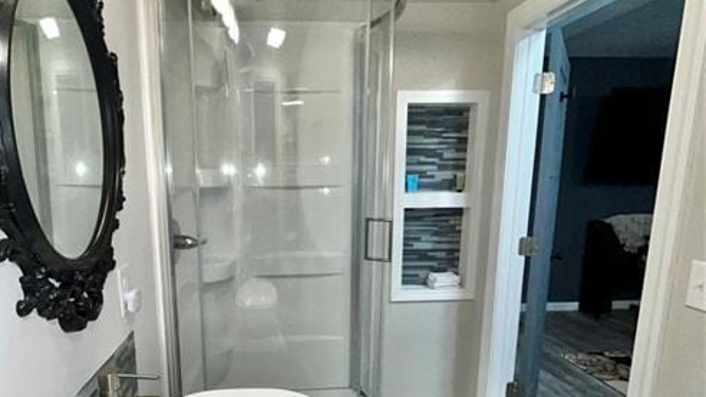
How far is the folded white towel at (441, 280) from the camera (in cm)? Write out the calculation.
Opposite edges: (426, 281), (460, 279)
Actual size ≈ 19.3 cm
Size in pixels = sqrt((460 - 426)^2 + (281 - 279)^2) = 34 px
Focal length ≈ 450 px
Distance from the camera = focal length * actual size / size in pixels = 450 * 19.3 / 34 = 255.4 cm
